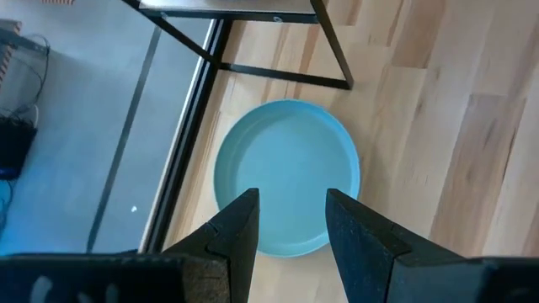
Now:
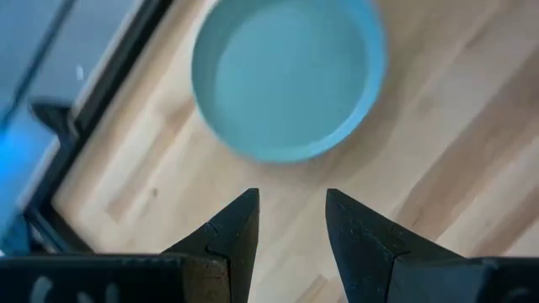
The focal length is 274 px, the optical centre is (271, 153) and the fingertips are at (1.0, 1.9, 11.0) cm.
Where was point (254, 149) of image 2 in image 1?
[275, 244]
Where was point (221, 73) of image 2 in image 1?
[238, 184]
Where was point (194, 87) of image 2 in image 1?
[216, 199]
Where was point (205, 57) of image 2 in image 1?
[225, 173]
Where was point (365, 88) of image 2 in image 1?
[352, 183]
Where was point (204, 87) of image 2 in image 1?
[227, 199]
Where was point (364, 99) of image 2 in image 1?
[352, 190]
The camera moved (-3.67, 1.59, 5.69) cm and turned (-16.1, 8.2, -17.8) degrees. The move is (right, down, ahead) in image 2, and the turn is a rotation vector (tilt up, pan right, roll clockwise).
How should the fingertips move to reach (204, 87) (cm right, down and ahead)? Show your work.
Match in image 1: (227, 199)
Lens distortion: small
Without the rotation = (227, 199) rotated by (16.1, -8.2, 17.8) degrees = (186, 100)
Shift in x = 186 - 204 = -18 px
Pixels from centre = 186 - 271 = -85 px
Depth = (focal length * move right - pixels from centre * move ahead) / shift = (274 * (-3.67) - (-85) * 5.69) / (-18) = (-1005.58 - (-483.65)) / (-18) = -521.93 / (-18) = 29.0 cm
Right of the camera = (x - centre x) * depth / focal length = (204 - 271) * 29.0 / 274 = -7.1 cm
Down from the camera = (y - centre y) * depth / focal length = (87 - 153) * 29.0 / 274 = -7.0 cm
From the fingertips = (right, down, depth) - fingertips = (-7.1, -7.0, 29.0) - (1.0, 1.9, 11.0) = (-8.1, -8.9, 18.0) cm
Is that point where the fingertips would close? no
